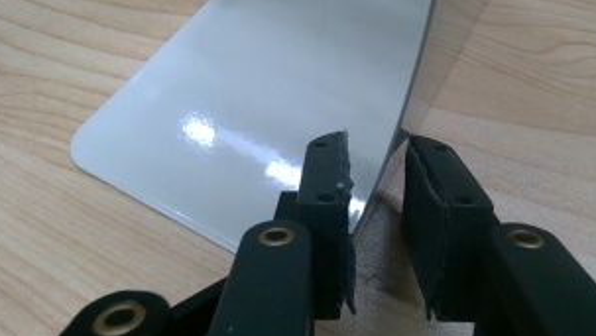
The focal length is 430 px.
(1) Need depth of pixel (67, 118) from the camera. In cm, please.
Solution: The z-distance from the camera to pixel (67, 118) is 13.3 centimeters.
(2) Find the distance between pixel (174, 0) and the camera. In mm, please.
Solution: Relative to the camera, pixel (174, 0) sits at a depth of 157 millimeters.
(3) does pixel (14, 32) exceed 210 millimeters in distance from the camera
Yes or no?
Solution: No.
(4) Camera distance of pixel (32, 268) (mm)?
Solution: The camera is separated from pixel (32, 268) by 111 millimeters.
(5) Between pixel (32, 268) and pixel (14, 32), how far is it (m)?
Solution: A string stretched from pixel (14, 32) to pixel (32, 268) would measure 0.087 meters.
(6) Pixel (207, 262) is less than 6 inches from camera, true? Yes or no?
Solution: Yes.
